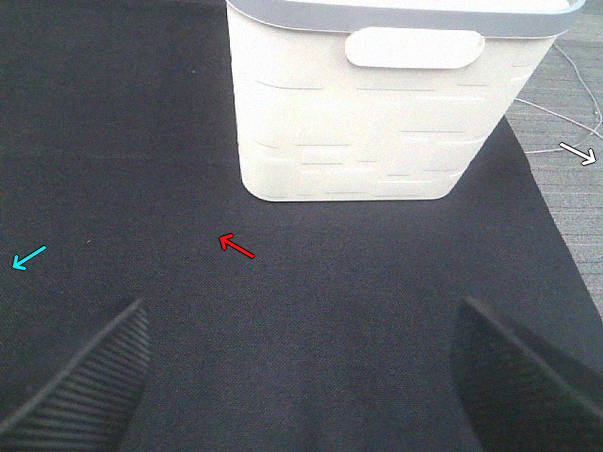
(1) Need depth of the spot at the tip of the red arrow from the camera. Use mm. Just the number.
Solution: 405
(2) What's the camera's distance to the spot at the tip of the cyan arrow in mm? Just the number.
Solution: 367
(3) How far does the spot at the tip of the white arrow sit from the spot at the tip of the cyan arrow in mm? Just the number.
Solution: 1773
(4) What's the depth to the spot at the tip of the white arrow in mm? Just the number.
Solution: 1633
